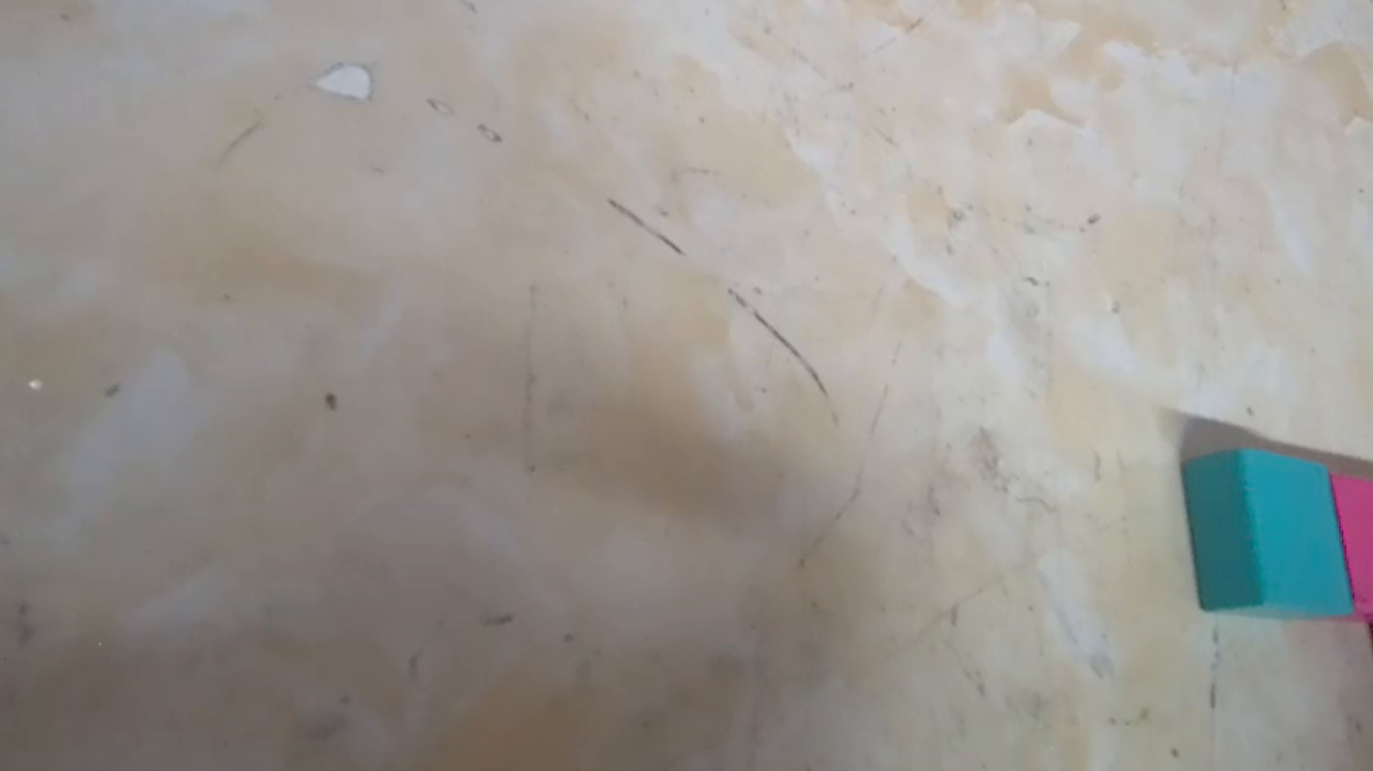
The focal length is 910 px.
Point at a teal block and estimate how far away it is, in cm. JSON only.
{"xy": [1264, 523], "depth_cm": 18.2}
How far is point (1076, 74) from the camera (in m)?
0.220
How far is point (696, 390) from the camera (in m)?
0.146
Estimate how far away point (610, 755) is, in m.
0.124
